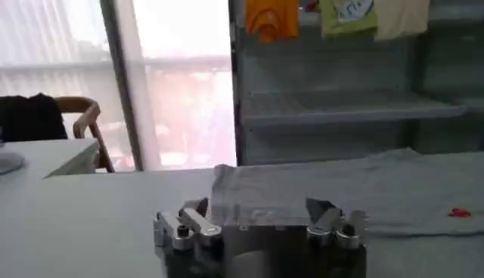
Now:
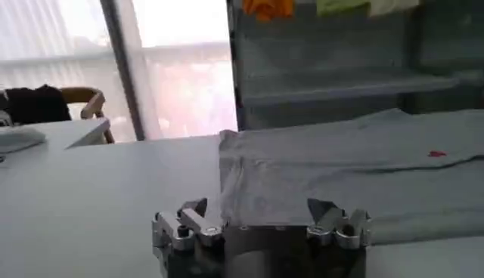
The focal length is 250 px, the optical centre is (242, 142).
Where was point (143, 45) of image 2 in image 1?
[143, 53]
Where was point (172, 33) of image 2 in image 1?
[173, 46]
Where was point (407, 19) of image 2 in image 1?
[411, 43]
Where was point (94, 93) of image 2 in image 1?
[90, 104]
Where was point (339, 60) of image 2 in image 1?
[342, 81]
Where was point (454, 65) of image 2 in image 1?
[460, 92]
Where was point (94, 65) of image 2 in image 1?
[92, 75]
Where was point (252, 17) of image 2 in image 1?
[255, 35]
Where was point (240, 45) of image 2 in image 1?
[242, 64]
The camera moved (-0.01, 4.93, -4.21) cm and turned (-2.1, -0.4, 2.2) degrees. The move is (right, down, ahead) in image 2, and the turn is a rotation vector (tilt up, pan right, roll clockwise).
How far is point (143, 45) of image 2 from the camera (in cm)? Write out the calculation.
Match in image 1: (143, 53)
Lens distortion: small
Without the rotation = (143, 53) rotated by (2.1, 0.4, -2.2) degrees = (140, 47)
Disparity in x = 140 - 143 = -3 px, too small to triangulate
Depth by eye: about 151.2 cm
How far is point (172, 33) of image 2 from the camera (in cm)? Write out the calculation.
Match in image 1: (173, 46)
Lens distortion: small
Without the rotation = (173, 46) rotated by (2.1, 0.4, -2.2) degrees = (170, 38)
Disparity in y = 38 - 33 = 5 px, too small to triangulate
Depth by eye: about 147.7 cm
